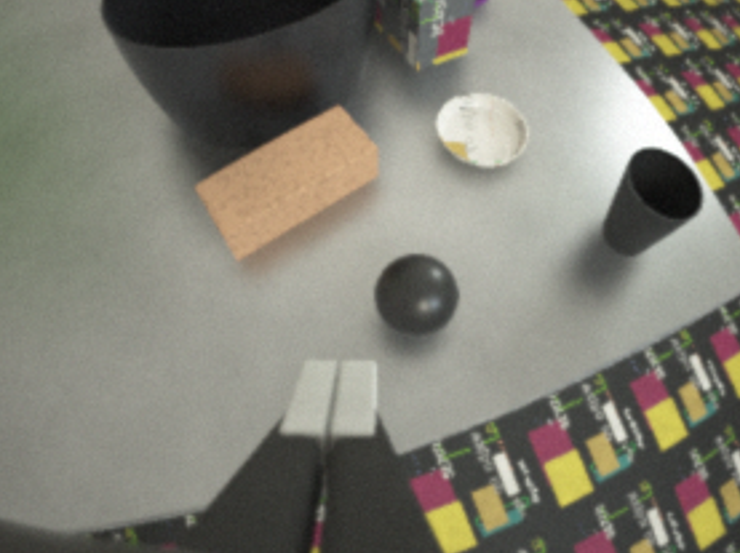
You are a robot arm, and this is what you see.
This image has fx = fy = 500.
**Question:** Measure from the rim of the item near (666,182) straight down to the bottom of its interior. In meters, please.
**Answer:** 0.056

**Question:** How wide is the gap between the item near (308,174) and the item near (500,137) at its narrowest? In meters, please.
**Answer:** 0.046

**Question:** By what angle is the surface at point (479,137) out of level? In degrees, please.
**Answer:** 0

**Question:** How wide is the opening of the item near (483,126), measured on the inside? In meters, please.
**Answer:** 0.058

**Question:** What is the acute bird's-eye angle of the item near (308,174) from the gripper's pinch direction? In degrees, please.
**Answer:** 35

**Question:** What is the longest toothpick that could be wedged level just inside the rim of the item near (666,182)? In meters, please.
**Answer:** 0.047

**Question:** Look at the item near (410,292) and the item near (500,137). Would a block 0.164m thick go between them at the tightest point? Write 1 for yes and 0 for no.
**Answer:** 0

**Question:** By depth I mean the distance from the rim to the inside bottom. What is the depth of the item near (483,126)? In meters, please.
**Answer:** 0.008

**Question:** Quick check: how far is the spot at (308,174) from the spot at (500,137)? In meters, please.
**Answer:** 0.133

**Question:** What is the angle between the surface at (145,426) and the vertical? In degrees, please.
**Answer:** 90

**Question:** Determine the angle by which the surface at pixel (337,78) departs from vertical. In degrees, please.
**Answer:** 9

